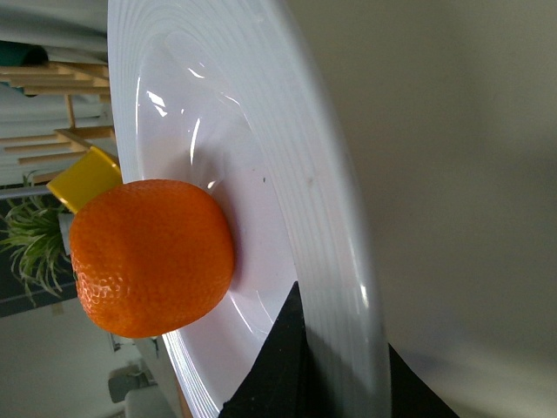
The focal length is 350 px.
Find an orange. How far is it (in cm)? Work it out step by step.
Location: (151, 246)
Endpoints: (75, 271), (232, 242)
Size in pixels = √((232 - 75)² + (271 - 242)²) = 160 px
Physical size ≈ 6.2 cm
Depth = focal length · physical size / size in pixels = 350 · 6.2 / 160 = 13.6 cm
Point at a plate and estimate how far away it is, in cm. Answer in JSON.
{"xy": [221, 104], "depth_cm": 13.3}
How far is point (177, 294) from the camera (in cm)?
13.5
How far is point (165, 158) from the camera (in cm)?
18.4
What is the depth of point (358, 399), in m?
0.062
